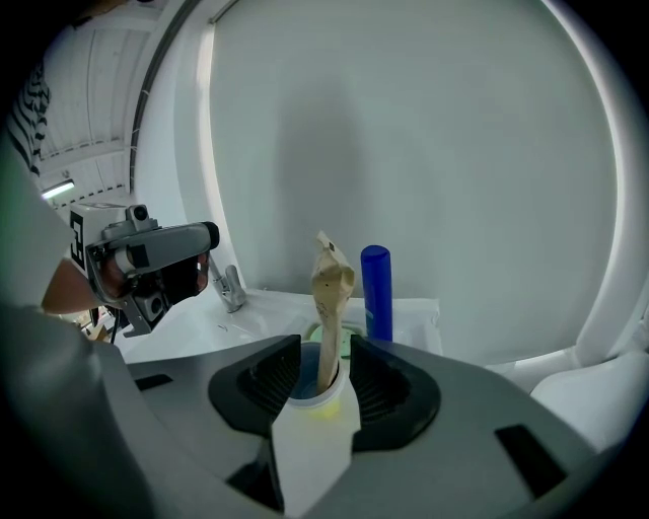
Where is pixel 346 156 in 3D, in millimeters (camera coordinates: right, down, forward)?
(47, -235, 316)

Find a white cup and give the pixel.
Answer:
(313,426)

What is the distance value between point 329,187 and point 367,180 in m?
0.10

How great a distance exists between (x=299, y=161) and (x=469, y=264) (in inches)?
19.58

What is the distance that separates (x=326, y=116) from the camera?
29.1cm

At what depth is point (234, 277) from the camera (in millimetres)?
336

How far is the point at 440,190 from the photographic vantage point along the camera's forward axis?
0.871 feet

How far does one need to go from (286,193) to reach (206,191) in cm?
38.6

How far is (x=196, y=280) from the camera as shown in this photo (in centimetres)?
14.4

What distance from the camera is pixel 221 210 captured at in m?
0.55

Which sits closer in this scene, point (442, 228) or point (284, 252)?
point (442, 228)

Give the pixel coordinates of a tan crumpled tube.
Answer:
[331, 294]

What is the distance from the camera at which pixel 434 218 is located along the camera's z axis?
29.2 centimetres

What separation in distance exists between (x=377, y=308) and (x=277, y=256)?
42.6 cm

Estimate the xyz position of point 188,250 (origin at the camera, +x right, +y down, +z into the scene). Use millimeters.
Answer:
(-112, -6, 100)

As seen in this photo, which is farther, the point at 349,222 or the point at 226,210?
the point at 226,210

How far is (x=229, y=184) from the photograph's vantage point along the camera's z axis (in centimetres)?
49.3

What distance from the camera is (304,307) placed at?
1.110 ft
